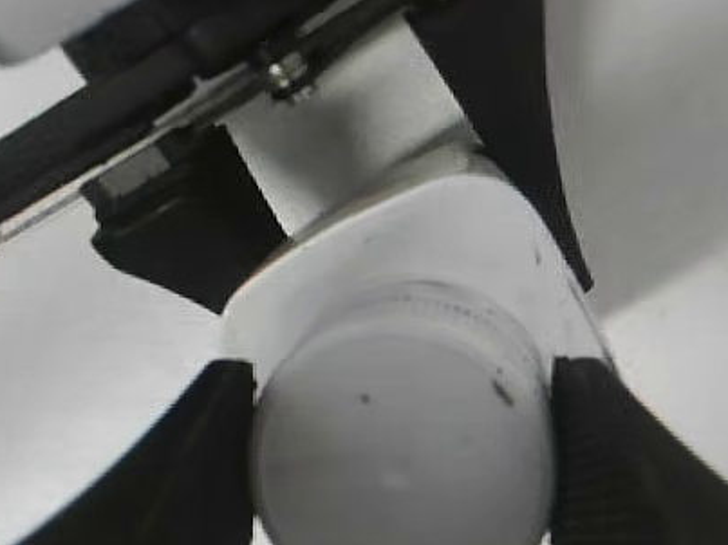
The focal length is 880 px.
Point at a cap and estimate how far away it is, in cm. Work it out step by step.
Pixel: (401, 462)
Edges: (253, 452), (551, 452)
Size in the image = 551 − 253 = 298 px
True size ≈ 3.6 cm
Distance from the camera = focal length × true size / size in the image = 880 × 3.6 / 298 = 10.6 cm
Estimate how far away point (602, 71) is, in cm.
21.1
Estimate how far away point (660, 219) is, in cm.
21.6
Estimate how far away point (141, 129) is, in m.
0.160
